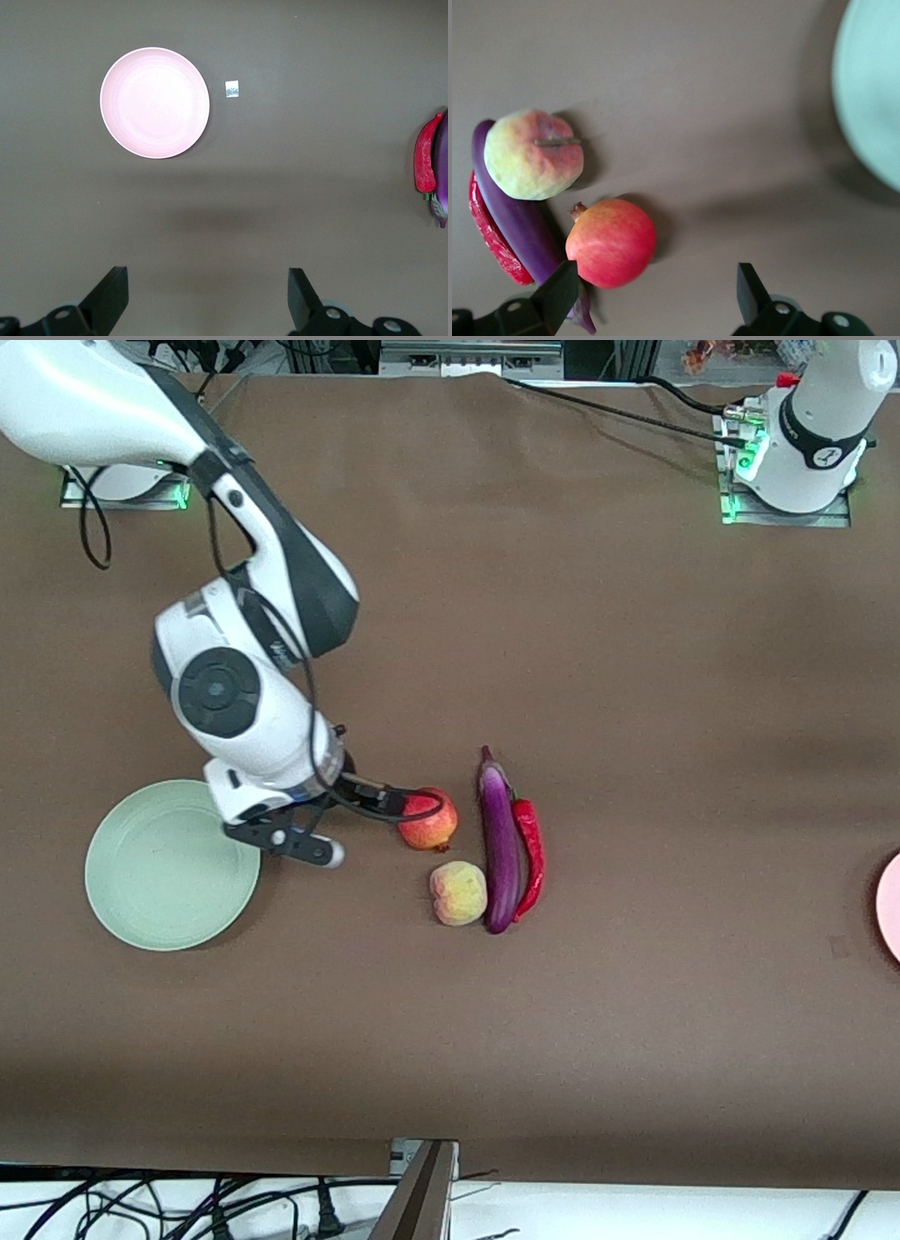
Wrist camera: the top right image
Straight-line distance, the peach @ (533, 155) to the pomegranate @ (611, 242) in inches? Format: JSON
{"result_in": 3.6}

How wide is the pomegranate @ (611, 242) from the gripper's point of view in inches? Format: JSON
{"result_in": 3.0}

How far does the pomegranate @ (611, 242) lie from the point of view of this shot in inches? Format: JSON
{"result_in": 8.4}

